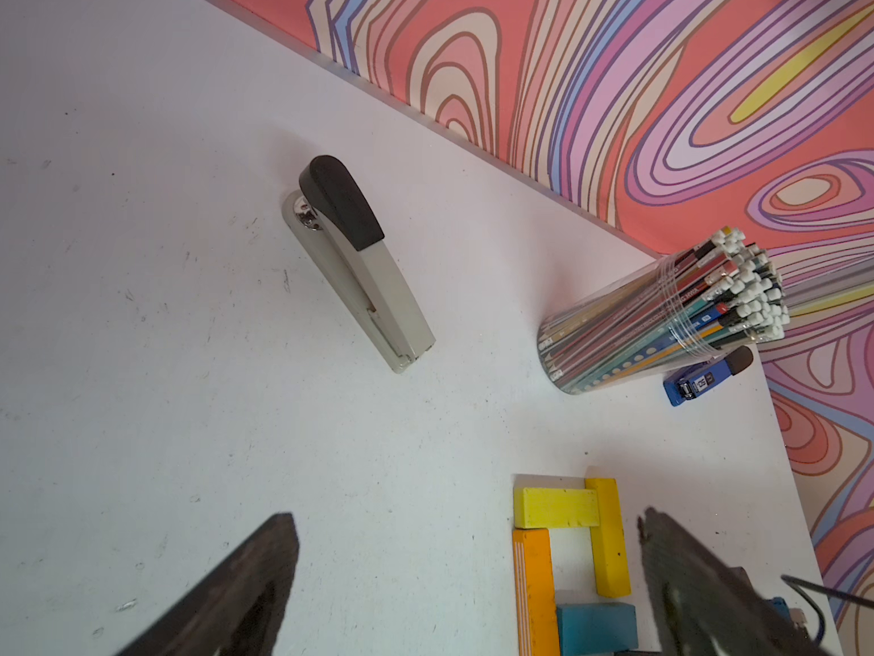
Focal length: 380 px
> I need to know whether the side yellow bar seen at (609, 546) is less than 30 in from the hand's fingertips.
yes
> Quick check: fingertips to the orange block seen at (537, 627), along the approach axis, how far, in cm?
about 9.2 cm
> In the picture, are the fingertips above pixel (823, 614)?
yes
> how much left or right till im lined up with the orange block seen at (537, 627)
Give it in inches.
right by 2.1 in
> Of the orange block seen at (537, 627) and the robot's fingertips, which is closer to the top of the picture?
the robot's fingertips
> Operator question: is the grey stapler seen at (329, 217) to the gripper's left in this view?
yes
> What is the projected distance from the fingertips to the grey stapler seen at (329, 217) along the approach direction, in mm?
about 194 mm
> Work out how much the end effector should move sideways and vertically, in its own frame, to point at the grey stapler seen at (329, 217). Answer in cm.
left by 9.1 cm, then up by 3.0 cm
